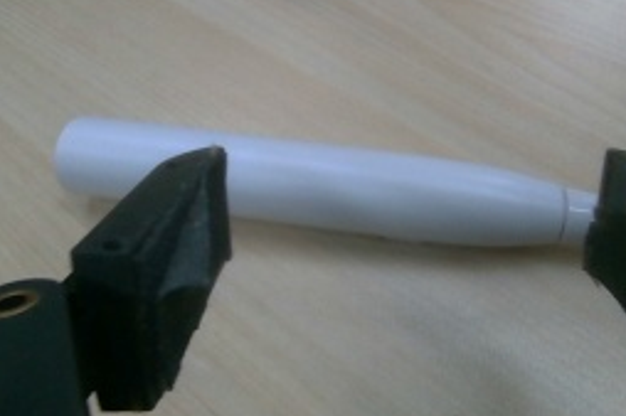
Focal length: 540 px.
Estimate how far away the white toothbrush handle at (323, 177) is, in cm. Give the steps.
Real span ≈ 2.4 cm
Endpoints: (318, 226), (328, 145)
Span in pixels = √((328 - 318)² + (226 - 145)²) = 82 px
Depth = focal length · real span / span in pixels = 540 · 2.4 / 82 = 15.8 cm
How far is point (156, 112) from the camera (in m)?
0.196
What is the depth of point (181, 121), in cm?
19.3
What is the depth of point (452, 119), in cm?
18.9
